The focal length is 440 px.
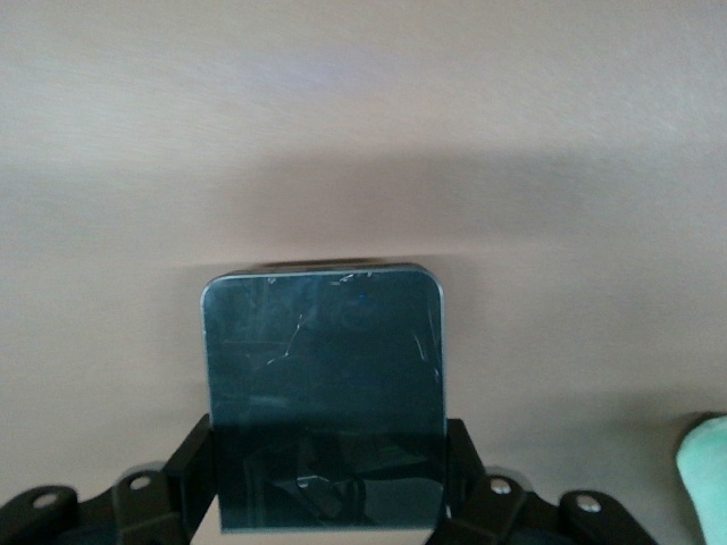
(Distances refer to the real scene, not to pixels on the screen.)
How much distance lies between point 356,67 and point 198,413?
0.459 feet

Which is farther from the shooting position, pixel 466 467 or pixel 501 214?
pixel 501 214

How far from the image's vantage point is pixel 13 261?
0.152m

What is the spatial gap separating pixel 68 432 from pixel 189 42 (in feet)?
0.495

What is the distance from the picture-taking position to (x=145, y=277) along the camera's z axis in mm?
156

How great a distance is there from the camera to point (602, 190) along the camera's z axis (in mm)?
157

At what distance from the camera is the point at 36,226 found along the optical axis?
15.0cm

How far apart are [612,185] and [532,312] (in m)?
0.054

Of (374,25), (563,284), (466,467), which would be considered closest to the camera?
(466,467)

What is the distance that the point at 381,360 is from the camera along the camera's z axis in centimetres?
13.9

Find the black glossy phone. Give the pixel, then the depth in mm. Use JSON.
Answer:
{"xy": [325, 376], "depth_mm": 139}

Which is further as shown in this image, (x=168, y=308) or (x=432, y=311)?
(x=168, y=308)

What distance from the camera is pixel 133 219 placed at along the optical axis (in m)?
0.151

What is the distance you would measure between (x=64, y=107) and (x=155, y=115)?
29 mm

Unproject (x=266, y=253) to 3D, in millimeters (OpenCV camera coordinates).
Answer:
(-36, -7, 156)

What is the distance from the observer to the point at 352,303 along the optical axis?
0.138m

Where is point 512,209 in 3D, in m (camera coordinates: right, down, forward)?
(0.052, -0.023, 0.157)

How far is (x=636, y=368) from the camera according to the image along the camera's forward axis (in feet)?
0.579
